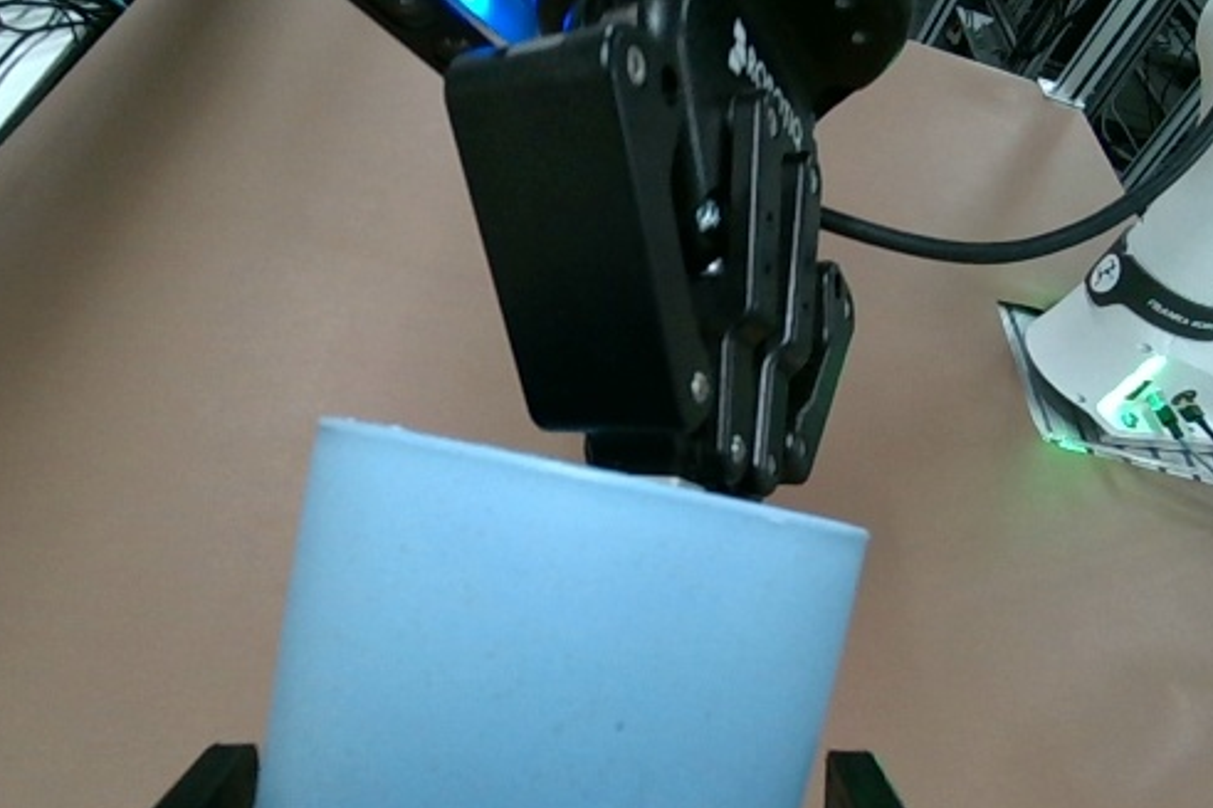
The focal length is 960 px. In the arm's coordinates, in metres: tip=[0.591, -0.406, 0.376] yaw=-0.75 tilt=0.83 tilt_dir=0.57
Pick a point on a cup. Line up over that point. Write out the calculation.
Cup: at (549, 737)
Going straight down, the gripper lands at: (545, 765)
Error right in the picture ≈ -0.008 m
Error up in the picture ≈ -0.012 m (as if seen from straight overhead; perspective puts the point's pixel above the landing spot)
Picture right, in the arm's axes = (cos(yaw), sin(yaw)) = (cos(-0.75), sin(-0.75)) = (0.732, -0.682)
Picture up, in the arm's axes = (-sin(yaw), cos(yaw)) = (0.682, 0.732)
Move = error right · picture right + error up · picture up = -0.008 · (0.732, -0.682) + (-0.012) · (0.682, 0.732) = (-0.014, -0.003) m
Target = tip + move = (0.591, -0.406) + (-0.014, -0.003) = (0.577, -0.409) m
Distance to move = √((-0.014)² + (-0.003)²) = 0.014 m
Already lined up (within 0.02 m)? 0.014 < 0.02, so yes
